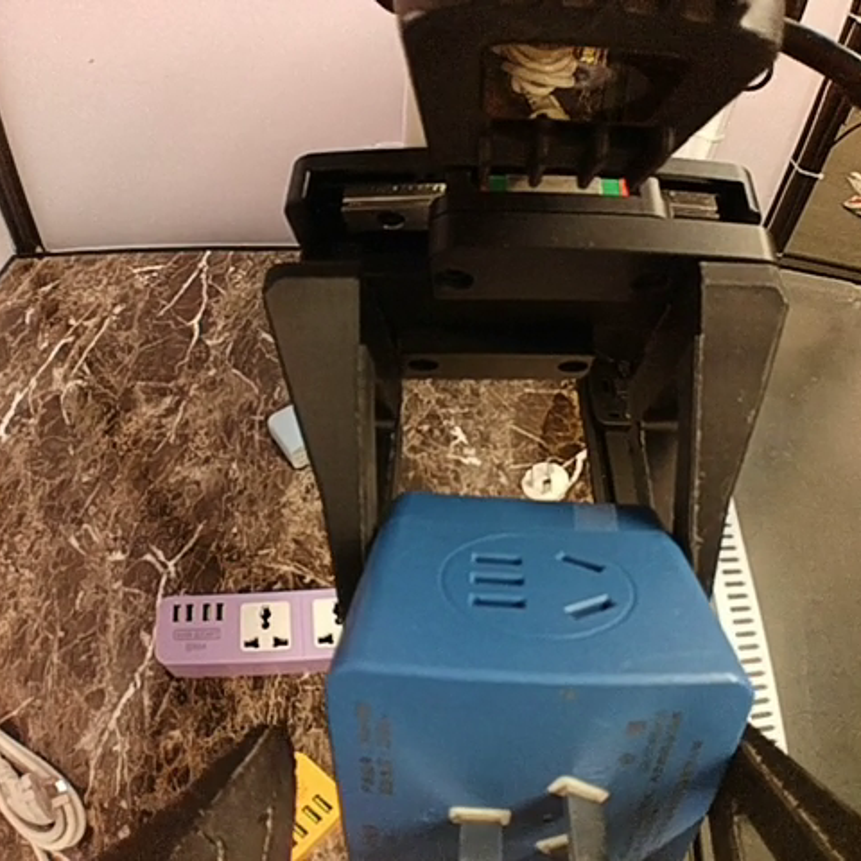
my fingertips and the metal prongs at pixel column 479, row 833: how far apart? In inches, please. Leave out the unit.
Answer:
0.6
